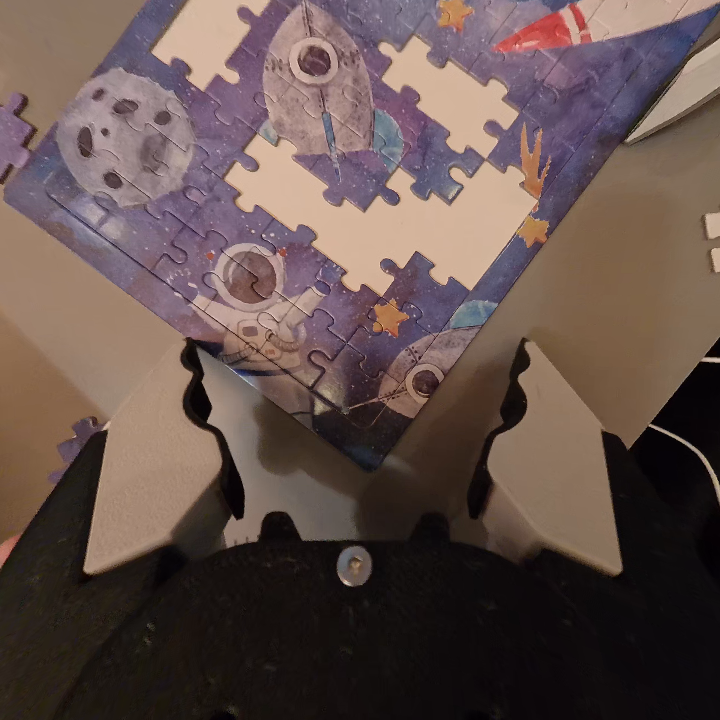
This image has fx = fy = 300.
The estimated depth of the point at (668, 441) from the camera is 14.7 centimetres.
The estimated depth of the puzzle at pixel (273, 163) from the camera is 14.1 centimetres.
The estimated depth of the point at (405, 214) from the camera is 14.2 centimetres.
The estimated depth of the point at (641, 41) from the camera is 14.1 centimetres.
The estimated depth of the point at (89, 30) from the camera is 14.0 centimetres.
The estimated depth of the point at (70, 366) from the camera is 14.1 centimetres.
